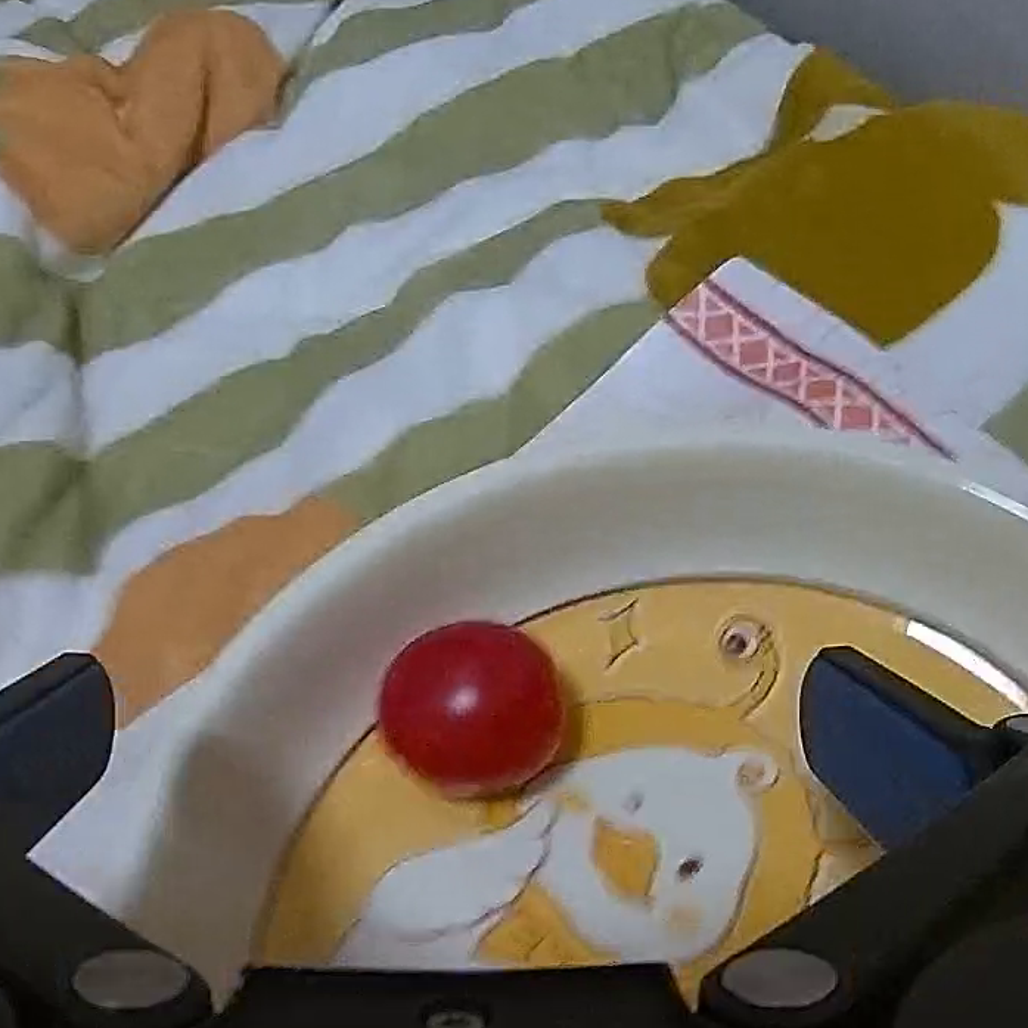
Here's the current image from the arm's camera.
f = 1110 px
Q1. Before I do anything, I need to know how wide the small red tomato is. Measure in mm. No need to be exact.
A1. About 32 mm.

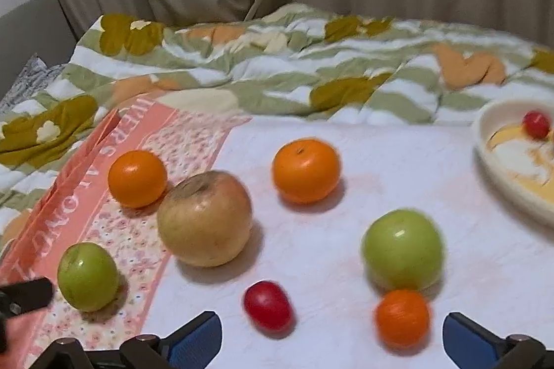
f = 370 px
Q2. Before I do anything, I need to know how wide the small orange fruit at (306, 168) is. Measure in mm. No need to be exact.
A2. About 55 mm.

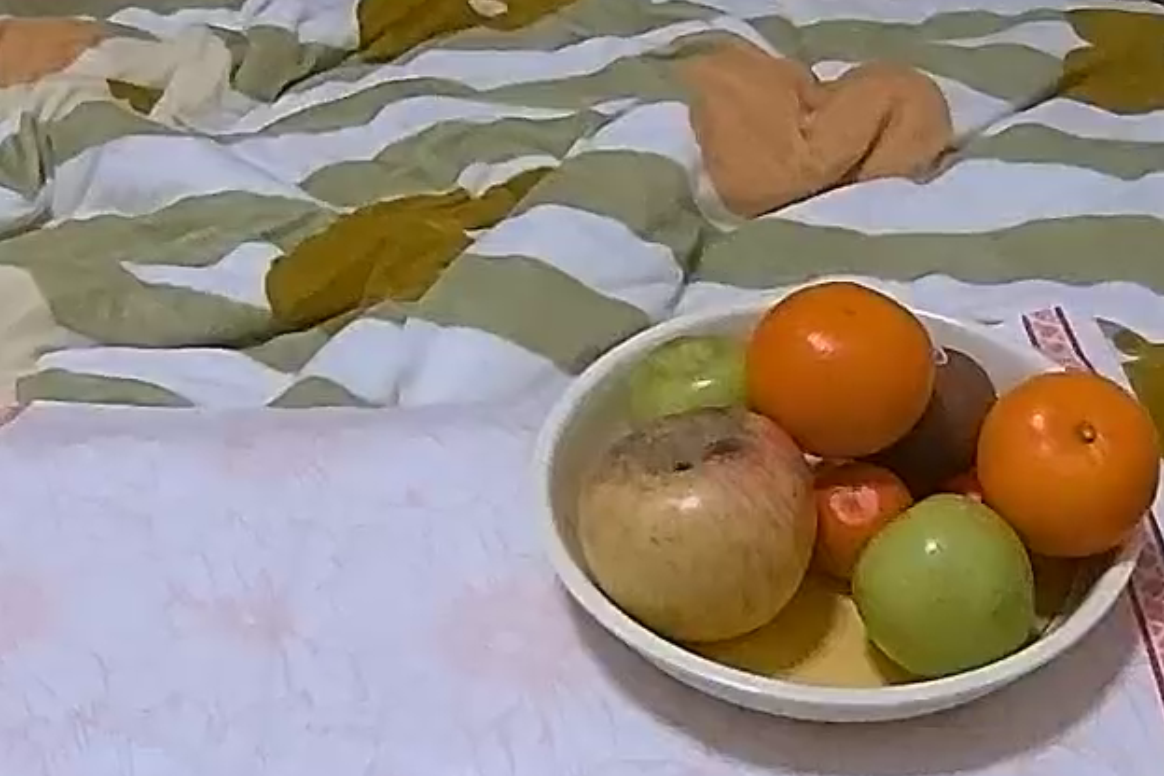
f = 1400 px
Q3. Before I do anything, I need to know how wide the large yellow-brown apple is. Measure in mm. No need to be exact.
A3. About 70 mm.

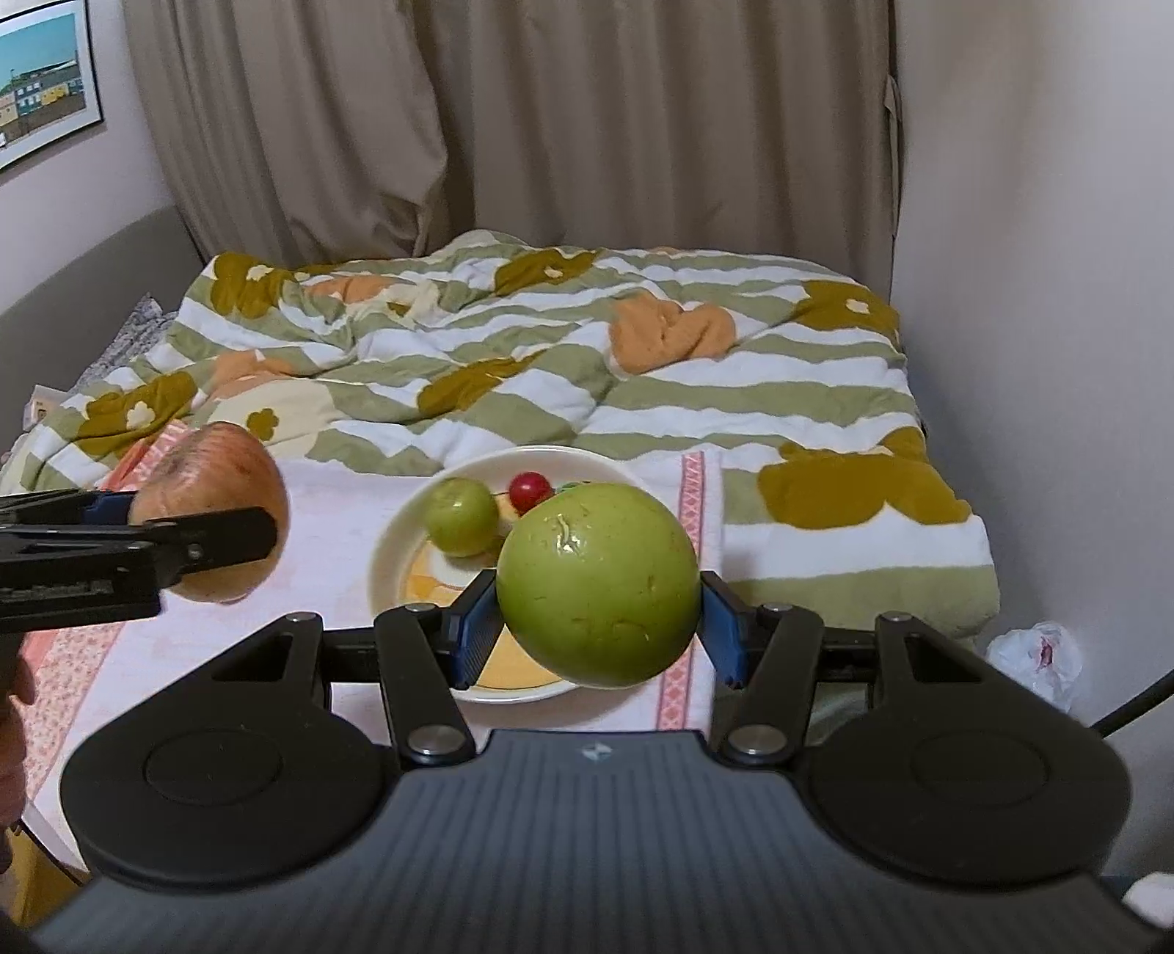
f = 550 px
Q4. Before I do anything, I need to know how wide the green apple at (596, 571) is. Measure in mm. No need to be exact.
A4. About 47 mm.

